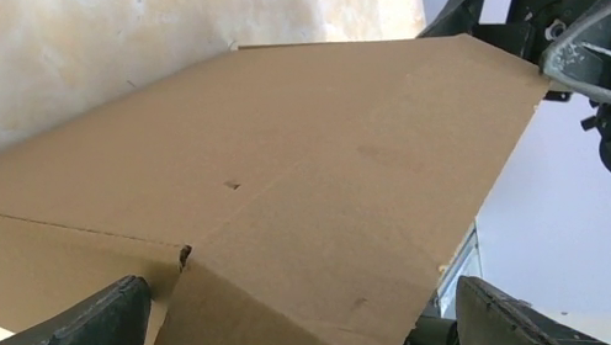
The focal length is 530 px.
Camera-to-spot at pixel (593, 212) range (meters)?

~0.816 metres

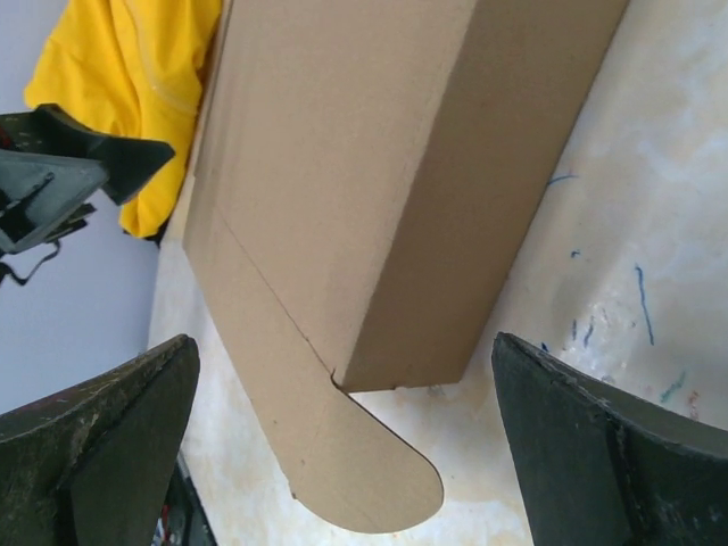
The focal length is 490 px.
Camera-to-spot at pixel (287, 254) range (meters)?

~0.220 metres

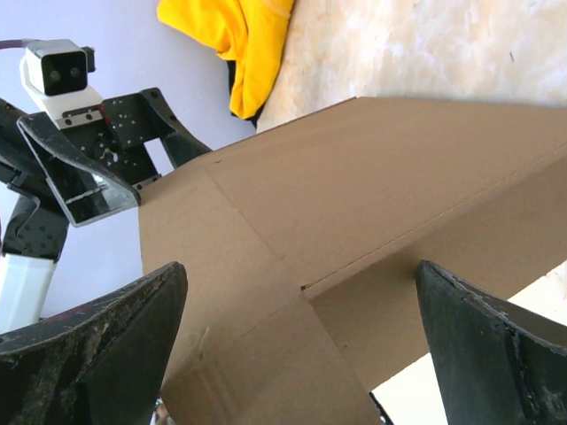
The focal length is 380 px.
Camera-to-spot at pixel (153, 108) range (meters)?

~0.400 metres

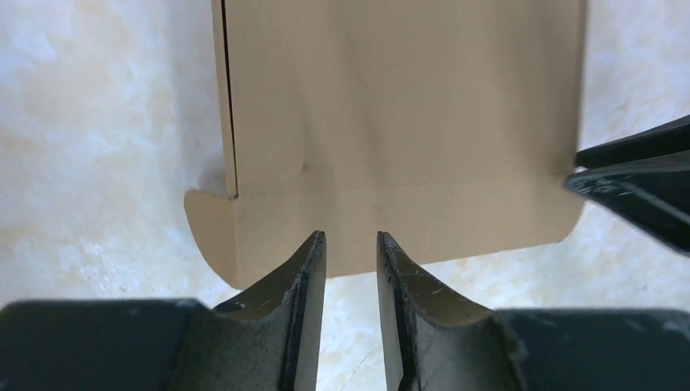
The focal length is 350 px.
Camera-to-spot at pixel (491, 283) range (meters)?

~0.338 metres

